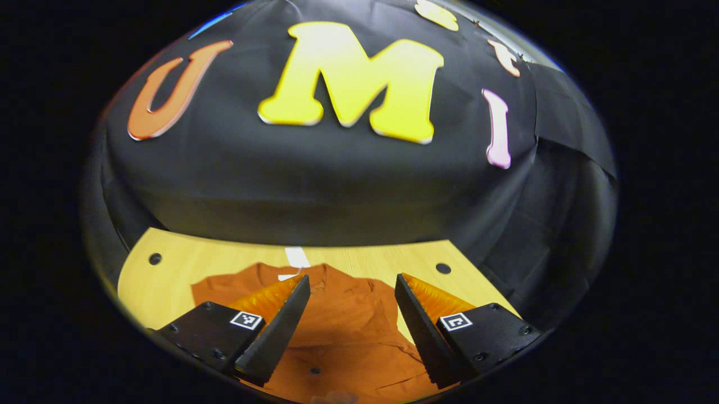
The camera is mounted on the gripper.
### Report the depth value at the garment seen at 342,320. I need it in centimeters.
27.4

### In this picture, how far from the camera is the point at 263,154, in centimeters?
30.8

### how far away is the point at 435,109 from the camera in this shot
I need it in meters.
0.338

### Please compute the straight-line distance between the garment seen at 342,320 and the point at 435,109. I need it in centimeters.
54.9

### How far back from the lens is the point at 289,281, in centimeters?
11.9

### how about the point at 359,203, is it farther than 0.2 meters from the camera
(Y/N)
Y

